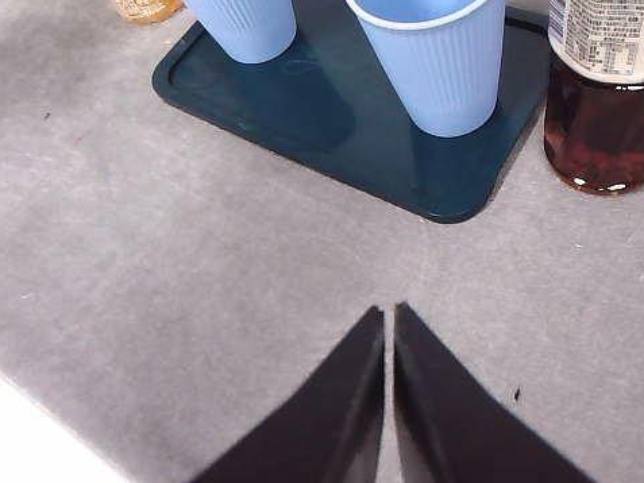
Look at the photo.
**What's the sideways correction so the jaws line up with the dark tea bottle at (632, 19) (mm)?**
For the dark tea bottle at (632, 19): 91 millimeters to the right.

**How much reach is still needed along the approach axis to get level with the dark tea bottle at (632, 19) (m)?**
0.129 meters ahead.

